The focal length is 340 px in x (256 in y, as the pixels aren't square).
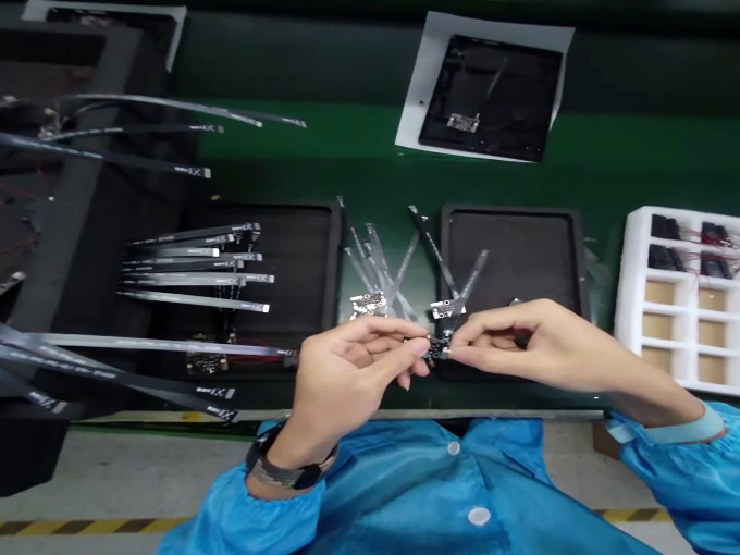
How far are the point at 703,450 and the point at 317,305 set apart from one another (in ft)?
1.14

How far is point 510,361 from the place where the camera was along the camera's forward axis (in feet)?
0.67

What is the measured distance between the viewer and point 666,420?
194mm

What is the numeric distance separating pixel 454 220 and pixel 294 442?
0.32m

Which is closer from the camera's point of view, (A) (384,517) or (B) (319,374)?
(B) (319,374)

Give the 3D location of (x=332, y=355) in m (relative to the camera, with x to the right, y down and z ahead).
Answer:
(-0.026, 0.072, 0.230)

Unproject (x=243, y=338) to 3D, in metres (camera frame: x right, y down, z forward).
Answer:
(-0.126, 0.083, 0.346)

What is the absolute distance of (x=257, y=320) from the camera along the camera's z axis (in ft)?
1.15

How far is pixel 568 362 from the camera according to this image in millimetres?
196

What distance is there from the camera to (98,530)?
99.8 centimetres

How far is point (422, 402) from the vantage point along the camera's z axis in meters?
0.32

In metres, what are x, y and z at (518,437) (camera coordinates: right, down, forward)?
(0.220, 0.313, 0.445)

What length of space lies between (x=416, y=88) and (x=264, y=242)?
0.34 metres

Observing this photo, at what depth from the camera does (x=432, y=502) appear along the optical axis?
0.933 feet

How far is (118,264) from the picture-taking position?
23.0 centimetres

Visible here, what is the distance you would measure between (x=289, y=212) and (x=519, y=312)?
11.71 inches

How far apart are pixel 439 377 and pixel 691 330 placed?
0.27m

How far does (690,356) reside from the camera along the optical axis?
29.7cm

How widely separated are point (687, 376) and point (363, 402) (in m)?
0.33
